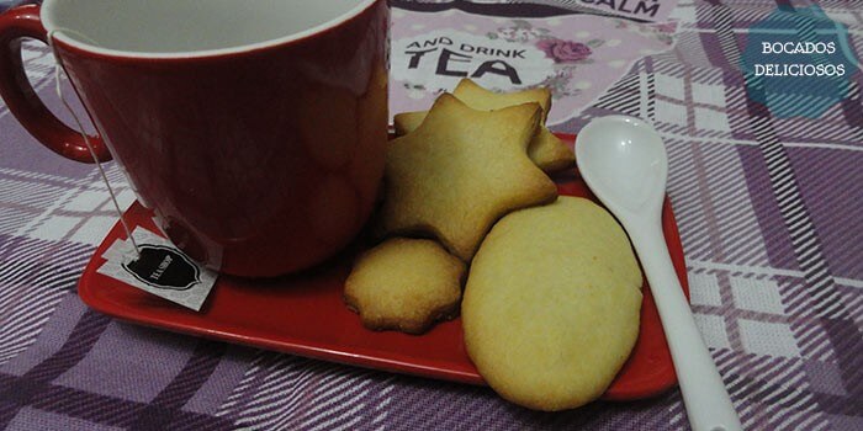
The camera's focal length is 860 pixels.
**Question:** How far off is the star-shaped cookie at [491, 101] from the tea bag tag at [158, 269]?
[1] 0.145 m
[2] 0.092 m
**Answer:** 1

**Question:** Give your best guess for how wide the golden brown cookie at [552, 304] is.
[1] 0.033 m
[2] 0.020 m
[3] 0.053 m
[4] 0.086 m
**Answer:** 3

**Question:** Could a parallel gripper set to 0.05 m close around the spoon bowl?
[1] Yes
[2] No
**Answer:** 1

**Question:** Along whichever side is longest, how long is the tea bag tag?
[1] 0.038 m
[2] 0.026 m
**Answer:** 1

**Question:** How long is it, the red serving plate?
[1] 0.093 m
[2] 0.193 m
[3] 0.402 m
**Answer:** 2

